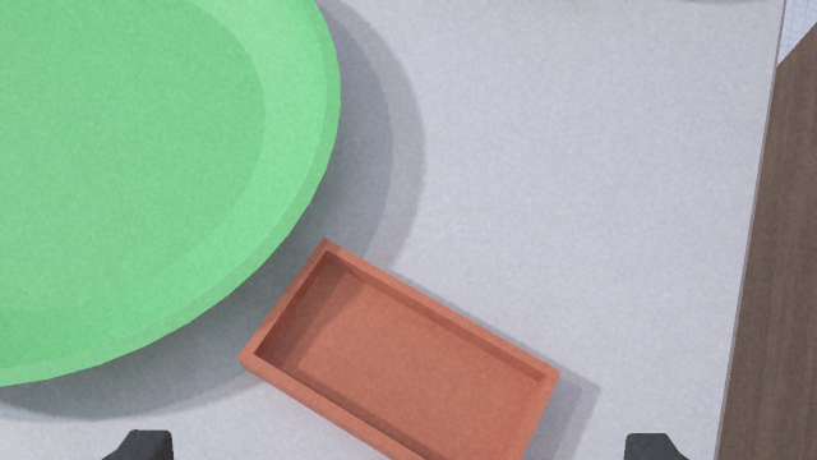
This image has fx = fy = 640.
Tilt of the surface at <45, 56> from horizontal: 0 degrees
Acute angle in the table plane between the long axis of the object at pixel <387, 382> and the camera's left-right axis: 30 degrees
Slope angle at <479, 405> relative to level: 0 degrees
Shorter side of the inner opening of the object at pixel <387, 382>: 3 cm
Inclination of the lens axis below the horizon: 64 degrees
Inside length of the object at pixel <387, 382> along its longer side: 6 cm
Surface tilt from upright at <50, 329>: 59 degrees
